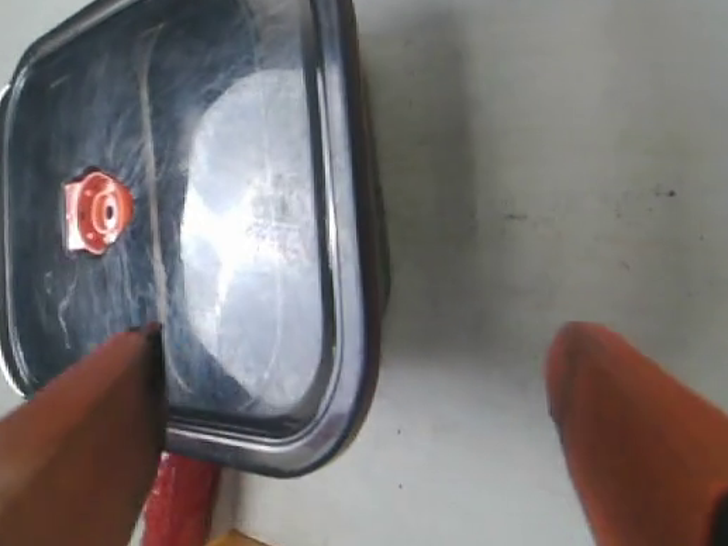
[INFO] in-hand camera vertical offset from the gripper's centerline to the sausage located at (178, 512): down 17 centimeters
[INFO] approach-axis distance from the jaw tips to the sausage located at (178, 512): 14 centimeters
[INFO] L/R of the sausage located at (178, 512) w.r.t. gripper: left
[INFO] camera depth of the lid located at (190, 183): 22 centimeters
[INFO] the lid located at (190, 183) sideways correction: left 5 centimeters
